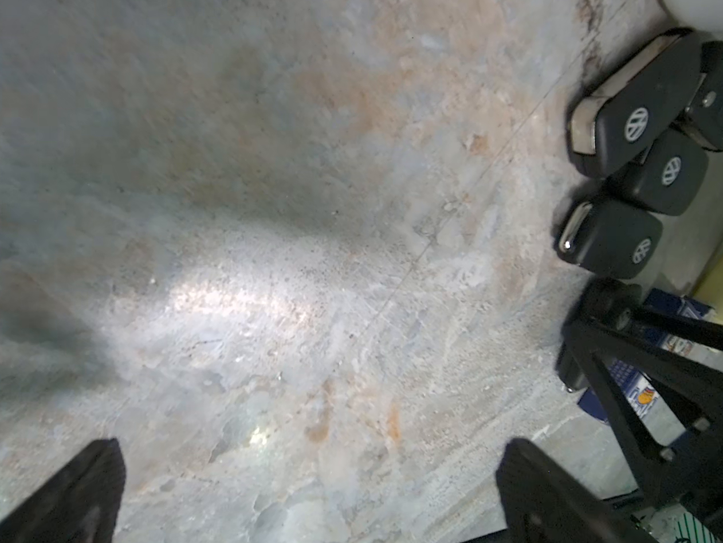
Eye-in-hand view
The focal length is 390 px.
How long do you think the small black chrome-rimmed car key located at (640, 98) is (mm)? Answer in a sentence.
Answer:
The real-world length of the small black chrome-rimmed car key located at (640, 98) comes to approximately 65 millimetres.
